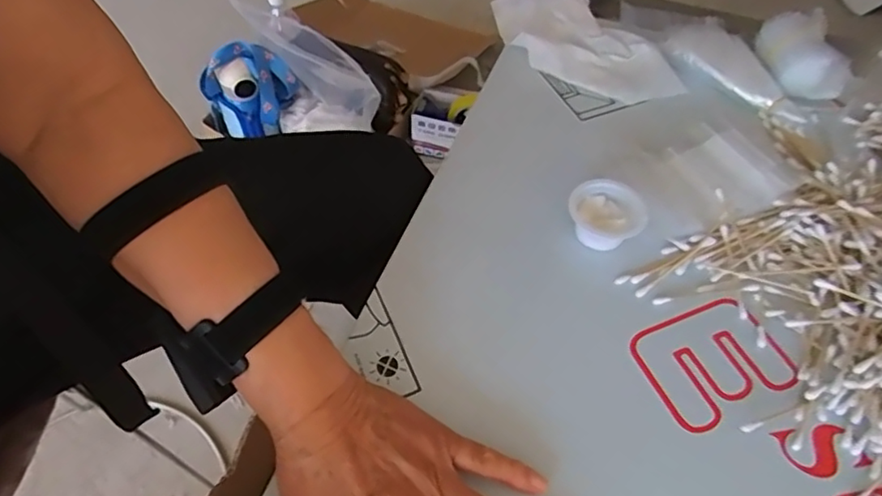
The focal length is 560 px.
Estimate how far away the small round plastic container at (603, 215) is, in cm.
41.6
